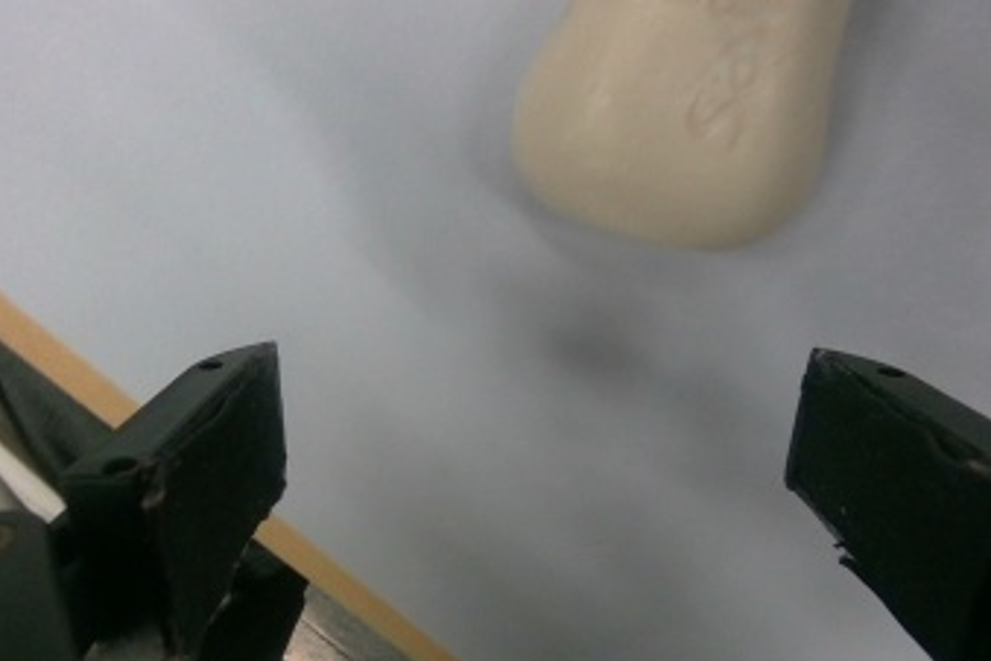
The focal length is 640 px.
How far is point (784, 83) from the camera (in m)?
0.090
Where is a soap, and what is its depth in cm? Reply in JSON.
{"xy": [667, 121], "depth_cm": 9.5}
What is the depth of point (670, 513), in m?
0.158
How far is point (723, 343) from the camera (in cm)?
14.0
